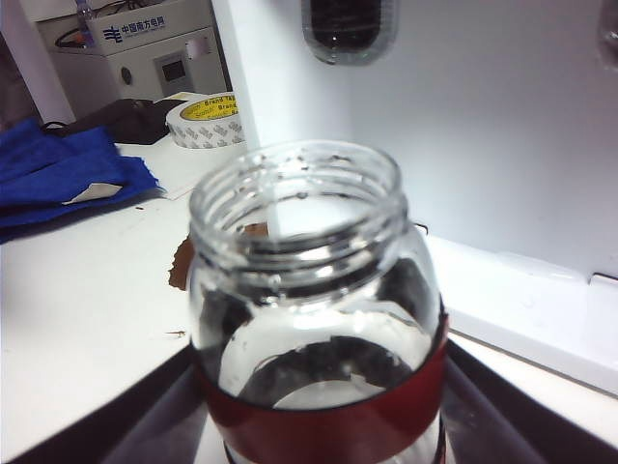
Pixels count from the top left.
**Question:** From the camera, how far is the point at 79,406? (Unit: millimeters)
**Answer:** Looks like 200 millimeters.

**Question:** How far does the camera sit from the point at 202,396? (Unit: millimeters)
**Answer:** It's about 95 millimeters away.

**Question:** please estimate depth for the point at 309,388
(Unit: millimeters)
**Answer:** I'd say 80 millimeters.

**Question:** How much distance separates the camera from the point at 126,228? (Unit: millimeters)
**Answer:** The camera is 330 millimeters from the point at 126,228.

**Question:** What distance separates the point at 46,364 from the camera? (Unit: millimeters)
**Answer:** Depth: 224 millimeters.

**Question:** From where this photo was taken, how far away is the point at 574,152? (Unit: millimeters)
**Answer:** Close to 159 millimeters.

